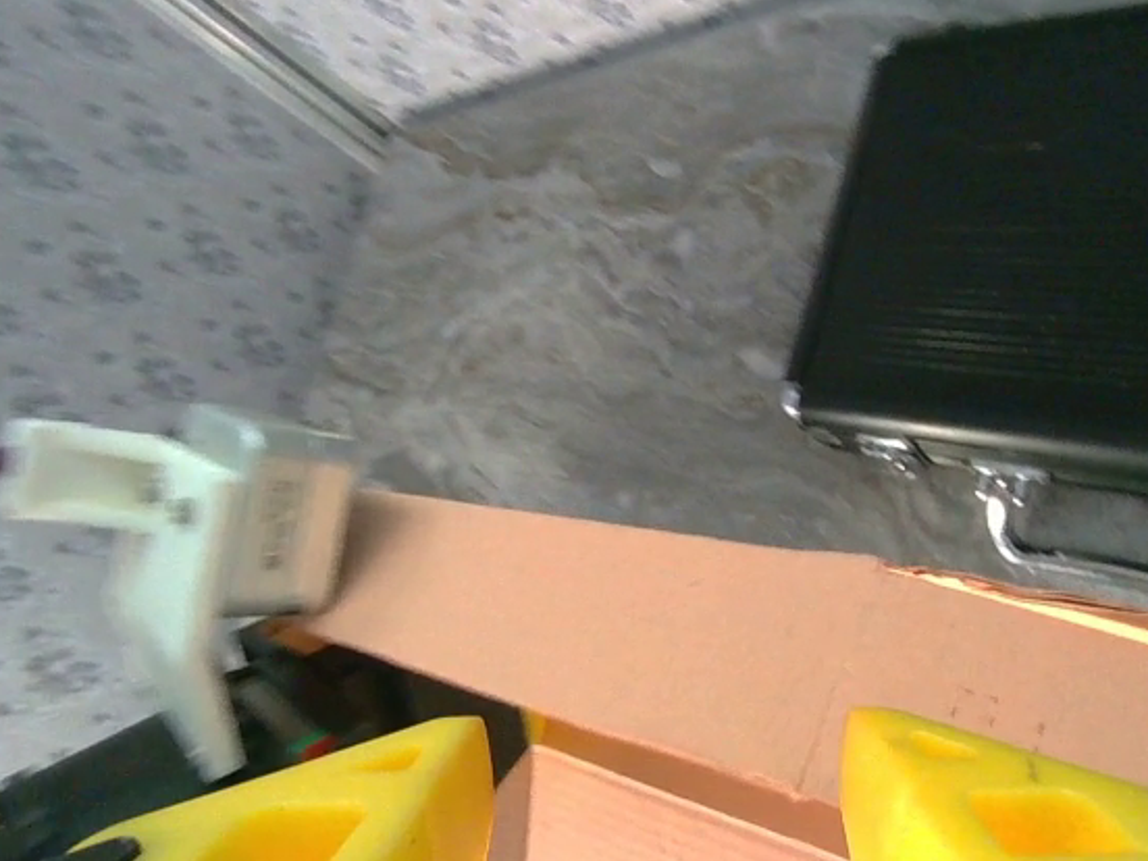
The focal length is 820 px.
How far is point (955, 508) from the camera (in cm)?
38.3
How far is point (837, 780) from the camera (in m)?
0.104
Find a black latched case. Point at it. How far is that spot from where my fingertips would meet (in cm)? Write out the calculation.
Where the fingertips would meet: at (667, 753), depth: about 9.3 cm
Black latched case: at (1072, 238), depth: about 32.6 cm
Forward = object depth - fingertip depth = 32.6 - 9.3 = 23.3 cm
Right of the fingertips: about 16.6 cm
Down from the fingertips: about -12.0 cm
Total distance = sqrt(forward^2 + right^2 + down^2) = sqrt(23.3^2 + 16.6^2 + (-12.0)^2) = 31.0 cm
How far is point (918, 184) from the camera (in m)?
0.372
